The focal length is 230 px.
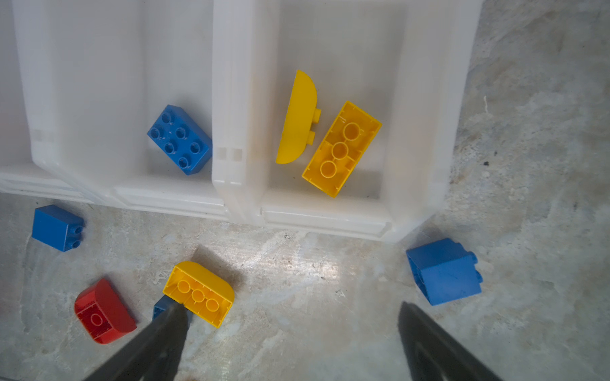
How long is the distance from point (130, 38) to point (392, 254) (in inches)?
11.27

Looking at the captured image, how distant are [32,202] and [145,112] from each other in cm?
17.0

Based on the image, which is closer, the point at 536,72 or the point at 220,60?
the point at 220,60

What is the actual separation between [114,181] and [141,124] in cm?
5.5

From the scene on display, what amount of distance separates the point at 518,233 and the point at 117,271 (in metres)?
0.40

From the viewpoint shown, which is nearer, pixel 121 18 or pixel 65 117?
pixel 65 117

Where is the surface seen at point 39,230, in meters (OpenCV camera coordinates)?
(-0.272, 0.038, 0.223)

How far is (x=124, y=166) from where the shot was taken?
18.8 centimetres

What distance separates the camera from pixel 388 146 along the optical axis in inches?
7.67

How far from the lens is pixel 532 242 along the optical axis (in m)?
0.20

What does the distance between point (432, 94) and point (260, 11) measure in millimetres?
105

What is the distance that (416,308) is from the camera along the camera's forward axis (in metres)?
0.09

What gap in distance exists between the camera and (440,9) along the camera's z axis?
122mm

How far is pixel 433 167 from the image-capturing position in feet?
0.40

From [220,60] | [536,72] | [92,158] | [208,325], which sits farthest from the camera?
[208,325]

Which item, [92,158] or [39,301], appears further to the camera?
[39,301]

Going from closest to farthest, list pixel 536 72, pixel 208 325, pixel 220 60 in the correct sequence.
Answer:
pixel 220 60, pixel 536 72, pixel 208 325

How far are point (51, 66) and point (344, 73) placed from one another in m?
0.19

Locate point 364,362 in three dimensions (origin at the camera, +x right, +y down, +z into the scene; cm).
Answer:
(6.1, 16.6, 23.8)

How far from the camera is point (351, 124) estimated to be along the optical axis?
175mm

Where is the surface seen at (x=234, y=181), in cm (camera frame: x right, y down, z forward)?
(-4.2, -0.5, 13.3)

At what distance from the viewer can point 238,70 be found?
0.12 meters

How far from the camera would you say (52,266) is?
24.8cm
